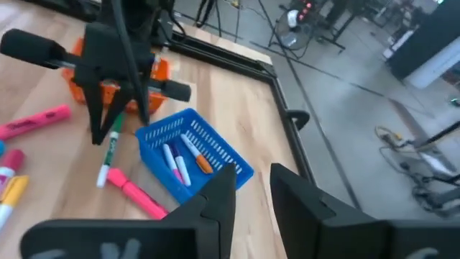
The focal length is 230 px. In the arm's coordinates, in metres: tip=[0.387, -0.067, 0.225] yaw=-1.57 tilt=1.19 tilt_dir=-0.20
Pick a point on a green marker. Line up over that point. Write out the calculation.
Green marker: pixel (111, 152)
Spot straight below the gripper: below the picture
Offset right in the picture ≈ -0.087 m
Offset up in the picture ≈ 0.148 m
Picture right, in the arm's axes = (cos(yaw), sin(yaw)) = (cos(-1.57), sin(-1.57)) = (0.001, -1.000)
Picture up, in the arm's axes = (-sin(yaw), cos(yaw)) = (1.000, 0.001)
Move = offset right × picture right + offset up × picture up = -0.087 × (0.001, -1.000) + 0.148 × (1.000, 0.001) = (0.148, 0.087) m
New position = tip + move = (0.387, -0.067) + (0.148, 0.087) = (0.535, 0.020) m
Distance to move = √(0.148² + 0.087²) = 0.172 m
Lined up already (within 0.02 m)? 0.172 ≥ 0.02, so no
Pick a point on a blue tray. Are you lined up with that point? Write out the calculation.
Blue tray: pixel (162, 129)
Spot straight below the gripper: below the picture
Offset right in the picture ≈ -0.032 m
Offset up in the picture ≈ 0.185 m
Picture right, in the arm's axes = (cos(yaw), sin(yaw)) = (cos(-1.57), sin(-1.57)) = (0.001, -1.000)
Picture up, in the arm's axes = (-sin(yaw), cos(yaw)) = (1.000, 0.001)
Move = offset right × picture right + offset up × picture up = -0.032 × (0.001, -1.000) + 0.185 × (1.000, 0.001) = (0.185, 0.032) m
New position = tip + move = (0.387, -0.067) + (0.185, 0.032) = (0.572, -0.035) m
Distance to move = √(0.185² + 0.032²) = 0.188 m
Lined up (within 0.02 m)? 0.188 ≥ 0.02, so no
